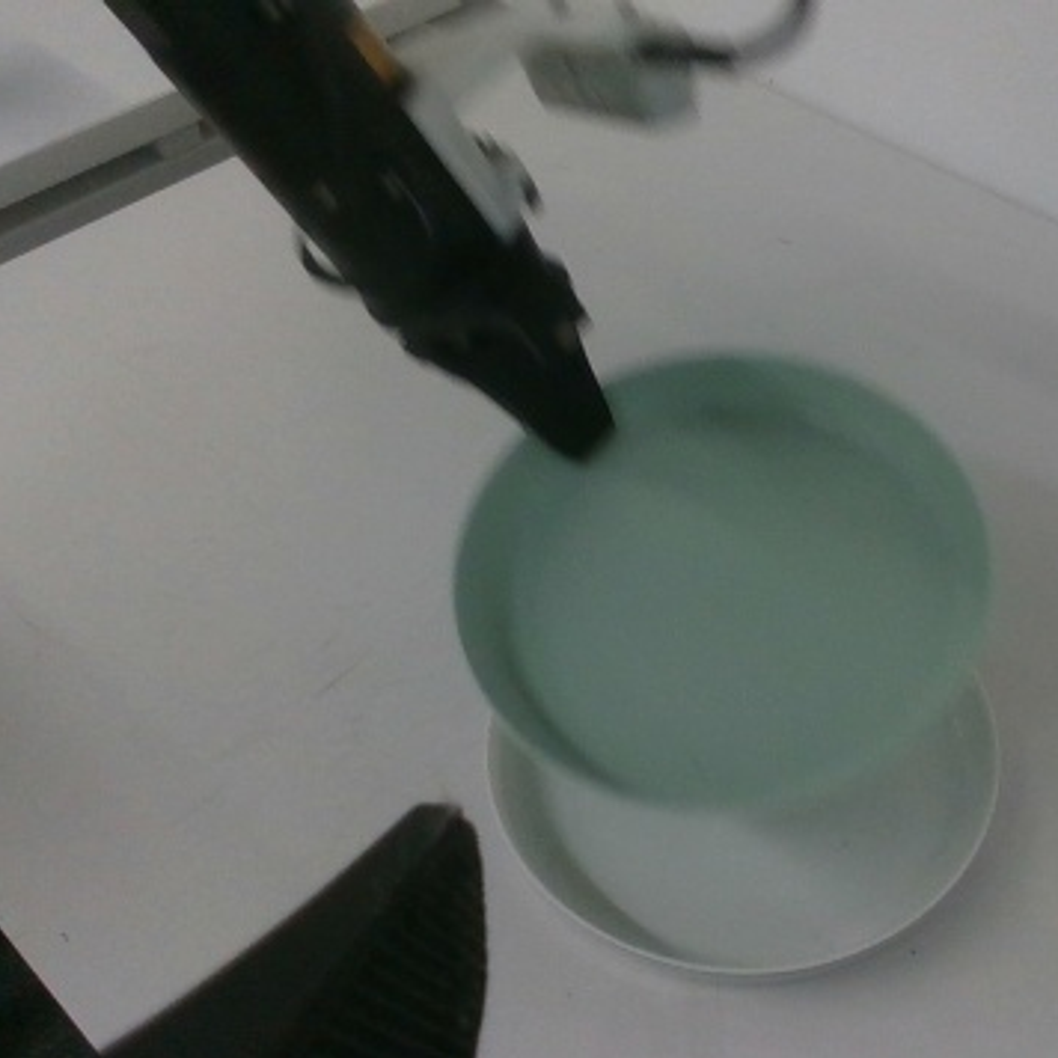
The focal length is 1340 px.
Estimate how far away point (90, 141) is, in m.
0.793
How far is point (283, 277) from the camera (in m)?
0.713
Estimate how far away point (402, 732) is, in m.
0.509
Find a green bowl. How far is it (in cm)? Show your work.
Location: (723, 581)
Edges: (456, 582), (988, 582)
Span in pixels = 988 - 456 = 532 px
True span ≈ 17.2 cm
Depth = focal length × true span / span in pixels = 1340 × 17.2 / 532 = 43.3 cm
